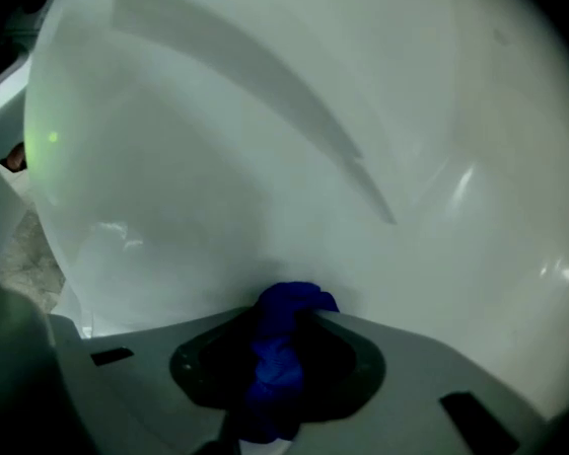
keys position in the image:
no keys visible
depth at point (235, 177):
8 cm
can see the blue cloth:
true
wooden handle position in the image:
not visible
